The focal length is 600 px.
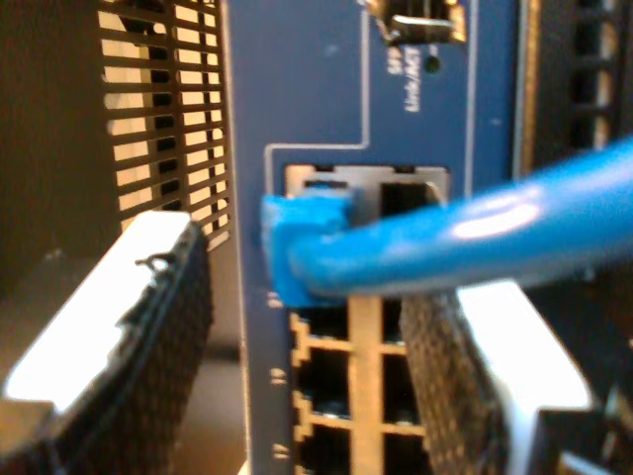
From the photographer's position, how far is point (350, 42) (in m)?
0.09

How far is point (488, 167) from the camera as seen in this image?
0.09 m

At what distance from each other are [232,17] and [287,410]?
6.9 cm

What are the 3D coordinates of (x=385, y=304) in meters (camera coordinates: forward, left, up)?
(0.103, -0.010, -0.012)

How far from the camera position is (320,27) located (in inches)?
3.65

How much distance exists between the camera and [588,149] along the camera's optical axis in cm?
8.1

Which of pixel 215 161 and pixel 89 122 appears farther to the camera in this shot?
pixel 215 161

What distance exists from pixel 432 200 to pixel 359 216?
0.48 inches

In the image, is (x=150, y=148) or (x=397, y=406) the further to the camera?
(x=150, y=148)

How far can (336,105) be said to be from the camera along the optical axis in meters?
0.10

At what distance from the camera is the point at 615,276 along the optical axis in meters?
0.09

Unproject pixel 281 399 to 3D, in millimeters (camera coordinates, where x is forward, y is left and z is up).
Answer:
(111, 8, -30)

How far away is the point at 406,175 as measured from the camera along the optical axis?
3.78 inches

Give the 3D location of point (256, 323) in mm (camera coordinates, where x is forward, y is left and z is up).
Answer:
(108, 12, -16)

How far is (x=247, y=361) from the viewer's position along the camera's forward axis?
0.11 m

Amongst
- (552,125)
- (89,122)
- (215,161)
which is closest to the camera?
(552,125)

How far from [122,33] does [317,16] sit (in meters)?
0.29

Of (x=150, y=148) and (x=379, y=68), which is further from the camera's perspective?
(x=150, y=148)

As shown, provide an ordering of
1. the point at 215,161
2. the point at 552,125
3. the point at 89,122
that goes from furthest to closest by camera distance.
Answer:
1. the point at 215,161
2. the point at 89,122
3. the point at 552,125

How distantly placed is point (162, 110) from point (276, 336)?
1.059ft

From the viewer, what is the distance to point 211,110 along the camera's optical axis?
1.577ft

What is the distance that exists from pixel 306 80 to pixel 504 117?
31 mm
